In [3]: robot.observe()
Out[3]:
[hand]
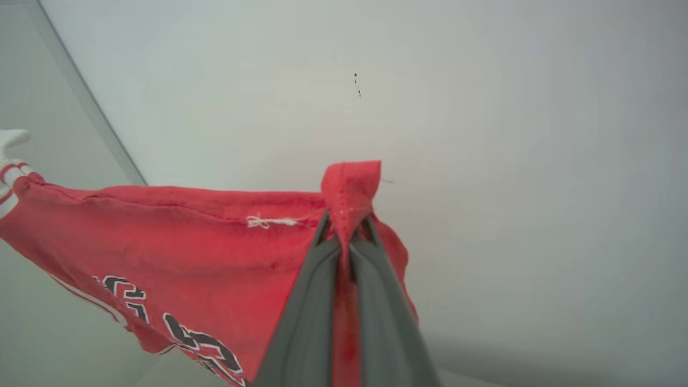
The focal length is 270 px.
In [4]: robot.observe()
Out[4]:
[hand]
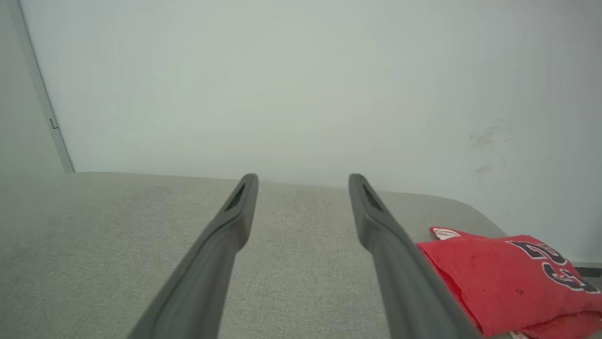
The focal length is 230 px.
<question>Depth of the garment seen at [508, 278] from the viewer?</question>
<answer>Maybe 27.0 centimetres.</answer>
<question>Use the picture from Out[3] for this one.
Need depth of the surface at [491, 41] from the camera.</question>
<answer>31.6 centimetres.</answer>
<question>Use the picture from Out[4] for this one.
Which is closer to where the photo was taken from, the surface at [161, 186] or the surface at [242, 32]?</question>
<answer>Looks like the surface at [161, 186].</answer>
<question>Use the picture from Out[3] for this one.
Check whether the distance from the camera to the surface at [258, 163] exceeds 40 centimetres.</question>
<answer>yes</answer>
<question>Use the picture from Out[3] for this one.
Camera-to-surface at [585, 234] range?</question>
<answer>Close to 37.7 centimetres.</answer>
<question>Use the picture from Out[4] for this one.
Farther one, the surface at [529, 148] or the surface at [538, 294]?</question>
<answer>The farther one is the surface at [529, 148].</answer>
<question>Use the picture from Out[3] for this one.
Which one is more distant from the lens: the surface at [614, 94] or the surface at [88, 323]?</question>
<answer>The surface at [88, 323], by depth.</answer>
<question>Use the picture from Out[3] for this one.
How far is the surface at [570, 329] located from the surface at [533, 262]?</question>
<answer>Approximately 16.2 centimetres.</answer>
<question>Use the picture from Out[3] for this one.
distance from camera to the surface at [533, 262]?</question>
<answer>About 42.5 centimetres.</answer>
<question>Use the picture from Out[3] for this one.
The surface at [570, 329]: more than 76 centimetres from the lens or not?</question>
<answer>no</answer>
